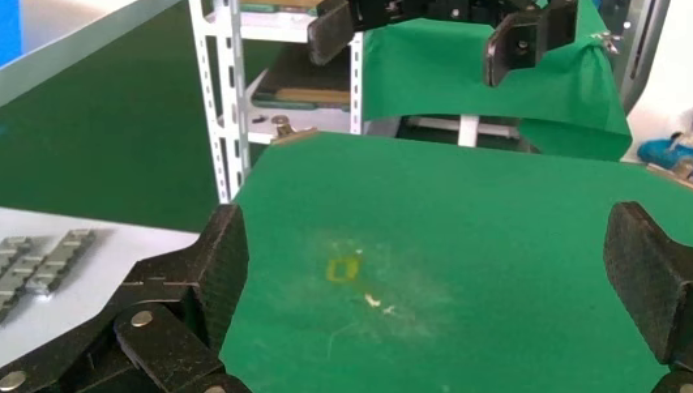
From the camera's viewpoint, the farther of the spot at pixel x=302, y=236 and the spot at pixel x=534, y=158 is the spot at pixel x=534, y=158.
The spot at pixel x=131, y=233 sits 82.1 centimetres from the camera.
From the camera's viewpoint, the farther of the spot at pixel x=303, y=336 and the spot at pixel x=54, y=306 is the spot at pixel x=54, y=306.
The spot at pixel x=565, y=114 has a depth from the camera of 133.8 centimetres.
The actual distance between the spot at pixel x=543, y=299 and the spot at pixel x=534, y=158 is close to 29.1 centimetres.
